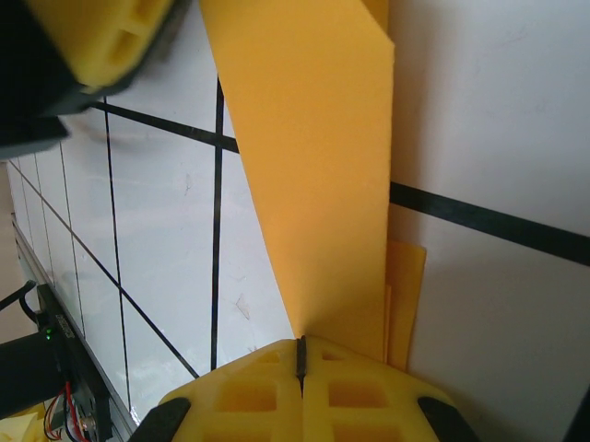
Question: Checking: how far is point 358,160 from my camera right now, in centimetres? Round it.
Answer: 7 centimetres

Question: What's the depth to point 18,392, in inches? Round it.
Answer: 12 inches

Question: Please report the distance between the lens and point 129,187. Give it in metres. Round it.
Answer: 0.17 metres

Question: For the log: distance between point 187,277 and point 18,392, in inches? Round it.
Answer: 11 inches

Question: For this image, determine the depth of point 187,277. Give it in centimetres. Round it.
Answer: 14 centimetres

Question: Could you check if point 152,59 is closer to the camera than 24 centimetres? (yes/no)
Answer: yes

